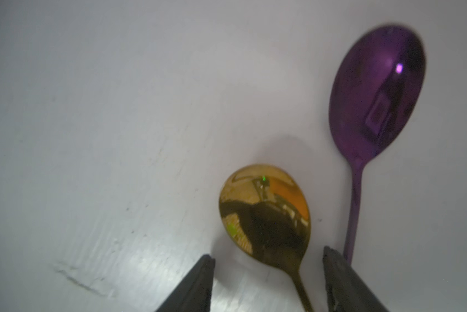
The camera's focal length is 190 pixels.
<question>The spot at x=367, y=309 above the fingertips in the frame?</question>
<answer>no</answer>
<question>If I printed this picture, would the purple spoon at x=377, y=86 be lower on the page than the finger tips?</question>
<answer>no</answer>
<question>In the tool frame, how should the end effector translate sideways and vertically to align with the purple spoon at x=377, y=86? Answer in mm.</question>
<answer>right 51 millimeters, then up 75 millimeters</answer>
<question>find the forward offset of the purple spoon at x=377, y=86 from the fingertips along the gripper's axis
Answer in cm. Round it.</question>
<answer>roughly 3 centimeters</answer>
